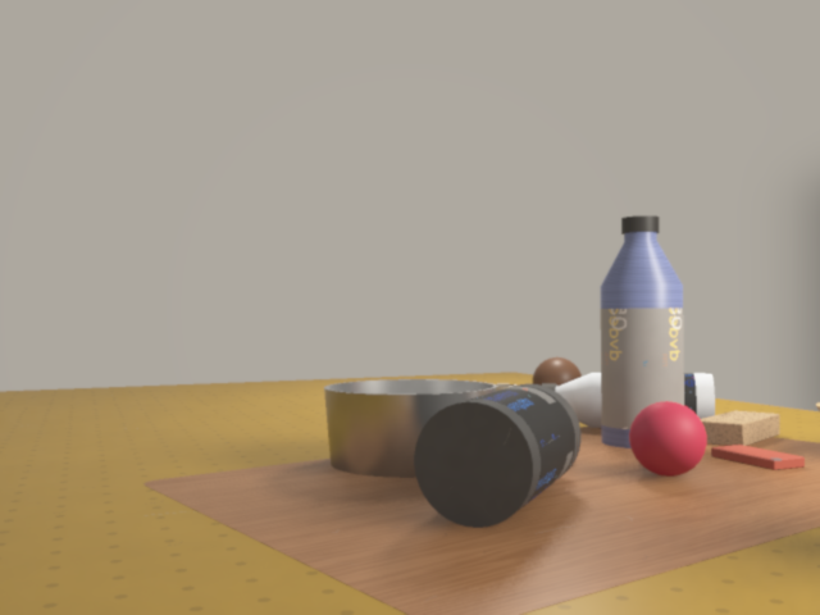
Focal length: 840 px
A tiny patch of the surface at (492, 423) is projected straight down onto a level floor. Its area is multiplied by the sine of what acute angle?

Roughly 0 degrees.

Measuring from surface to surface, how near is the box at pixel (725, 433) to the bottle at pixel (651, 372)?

Roughly 1.0 centimeters.

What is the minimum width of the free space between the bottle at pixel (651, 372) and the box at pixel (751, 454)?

Roughly 4.4 centimeters.

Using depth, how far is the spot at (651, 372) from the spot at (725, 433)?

Roughly 8.2 centimeters.

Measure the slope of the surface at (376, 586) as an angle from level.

Roughly 0 degrees.

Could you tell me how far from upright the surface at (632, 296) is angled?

Roughly 0 degrees.

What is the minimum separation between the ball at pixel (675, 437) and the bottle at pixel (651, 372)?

Roughly 8.4 centimeters.

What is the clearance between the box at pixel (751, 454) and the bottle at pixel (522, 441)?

Roughly 12.8 centimeters.

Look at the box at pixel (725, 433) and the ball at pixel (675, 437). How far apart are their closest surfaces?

Roughly 12.2 centimeters.

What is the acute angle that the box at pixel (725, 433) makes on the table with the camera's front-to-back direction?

Roughly 42 degrees.

